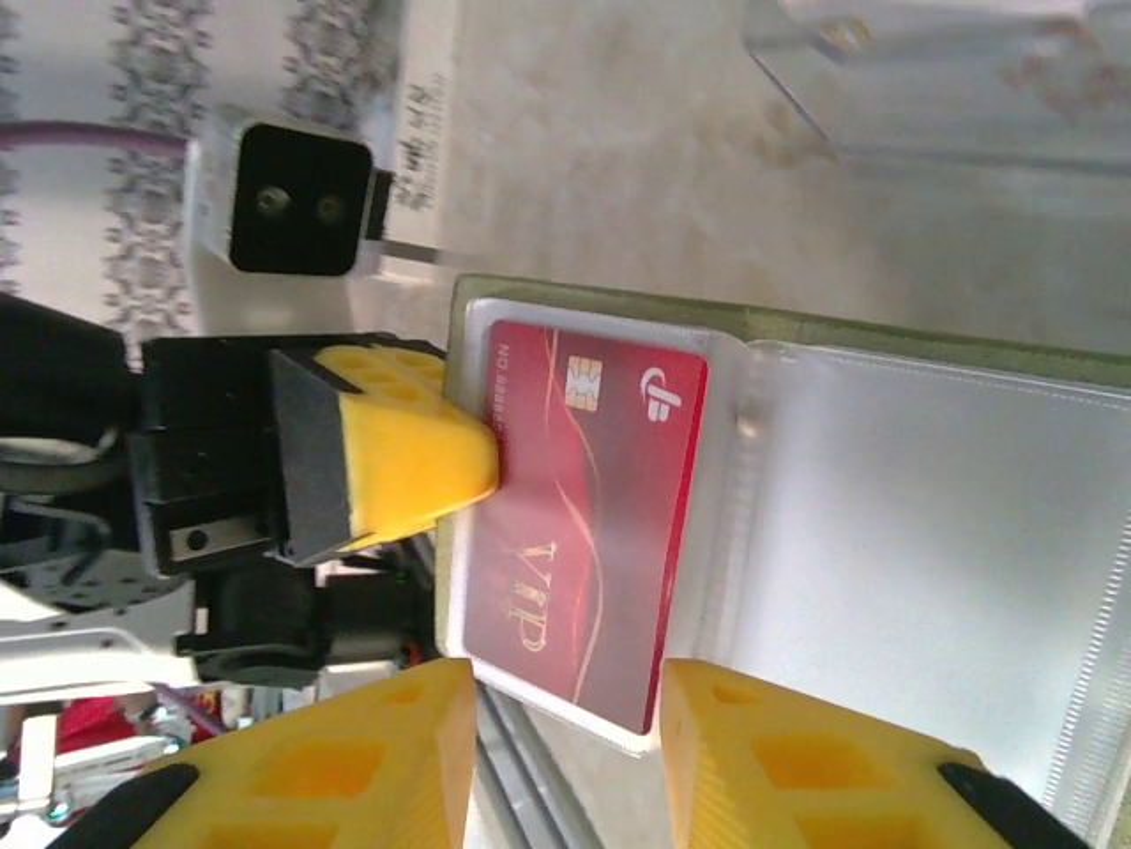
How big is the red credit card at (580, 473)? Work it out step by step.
Physical size ≈ 8.4 cm
Endpoints: (546, 689), (602, 338)
Size in pixels = √((602 − 546)² + (689 − 338)²) = 355 px
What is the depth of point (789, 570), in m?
0.138
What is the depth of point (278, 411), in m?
0.186
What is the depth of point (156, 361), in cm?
17.9
